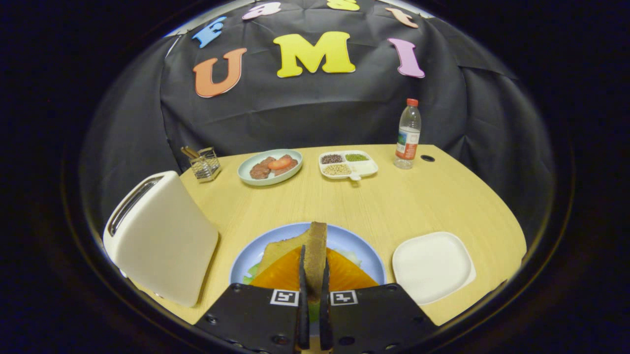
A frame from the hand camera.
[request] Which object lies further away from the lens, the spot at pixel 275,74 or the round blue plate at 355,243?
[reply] The spot at pixel 275,74
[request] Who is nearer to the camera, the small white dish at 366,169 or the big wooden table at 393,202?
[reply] The big wooden table
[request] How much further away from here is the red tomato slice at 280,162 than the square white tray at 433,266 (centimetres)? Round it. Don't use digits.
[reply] Thirty-two centimetres
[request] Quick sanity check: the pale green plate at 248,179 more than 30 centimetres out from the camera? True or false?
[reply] True
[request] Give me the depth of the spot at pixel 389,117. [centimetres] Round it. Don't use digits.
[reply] Sixty-seven centimetres
